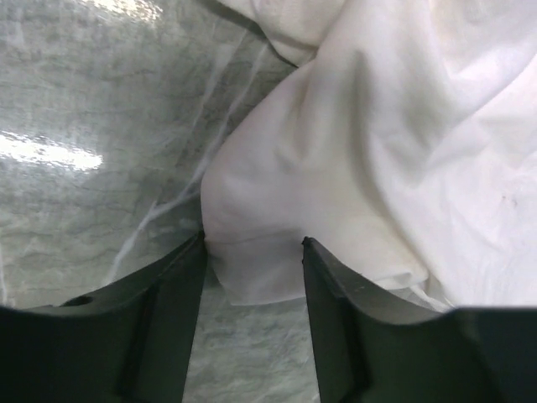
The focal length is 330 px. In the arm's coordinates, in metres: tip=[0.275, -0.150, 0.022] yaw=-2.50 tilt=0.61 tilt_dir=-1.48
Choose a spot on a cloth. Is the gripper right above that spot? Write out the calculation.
Cloth: pixel (390, 151)
Spot straight below the gripper: (254, 242)
Error right in the picture ≈ 0.050 m
Error up in the picture ≈ 0.043 m
Picture right, in the arm's axes = (cos(yaw), sin(yaw)) = (cos(-2.50), sin(-2.50)) = (-0.801, -0.598)
Picture up, in the arm's axes = (-sin(yaw), cos(yaw)) = (0.598, -0.801)
Move = error right · picture right + error up · picture up = 0.050 · (-0.801, -0.598) + 0.043 · (0.598, -0.801) = (-0.014, -0.064) m
New position = tip + move = (0.275, -0.150) + (-0.014, -0.064) = (0.261, -0.214) m
Distance to move = √((-0.014)² + (-0.064)²) = 0.066 m
Lined up (within 0.02 m)? 0.066 ≥ 0.02, so no
